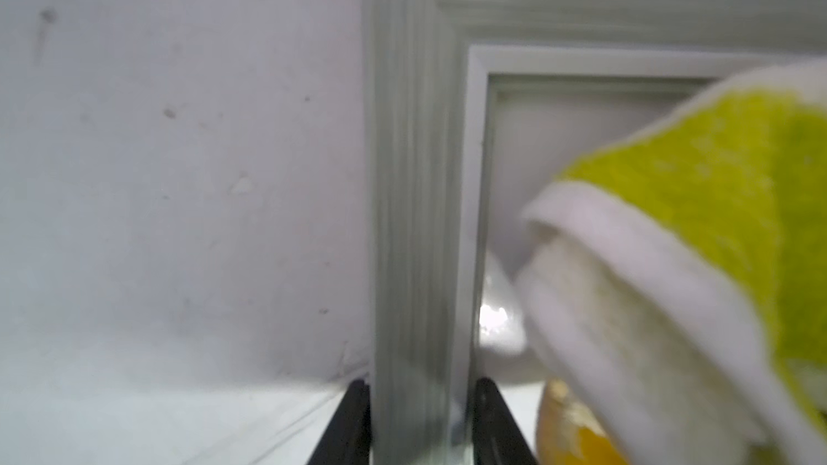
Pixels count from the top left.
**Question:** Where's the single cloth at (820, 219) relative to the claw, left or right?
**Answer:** Looks like right.

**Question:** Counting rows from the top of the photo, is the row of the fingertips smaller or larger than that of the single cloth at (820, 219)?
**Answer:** The row number is larger for the fingertips.

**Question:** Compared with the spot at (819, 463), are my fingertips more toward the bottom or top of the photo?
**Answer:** The fingertips are closer to the top edge than the spot at (819, 463).

